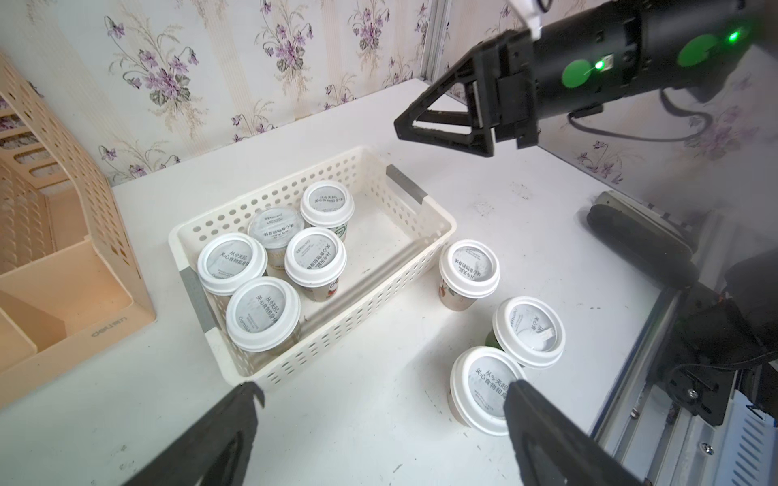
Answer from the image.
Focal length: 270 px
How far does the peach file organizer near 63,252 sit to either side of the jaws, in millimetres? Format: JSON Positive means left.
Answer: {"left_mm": 328}
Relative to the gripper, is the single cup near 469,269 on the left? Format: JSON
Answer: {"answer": false}
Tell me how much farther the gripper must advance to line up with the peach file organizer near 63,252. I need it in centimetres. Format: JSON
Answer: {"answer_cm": 18.1}
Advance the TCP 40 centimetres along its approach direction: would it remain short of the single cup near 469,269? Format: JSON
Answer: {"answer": false}
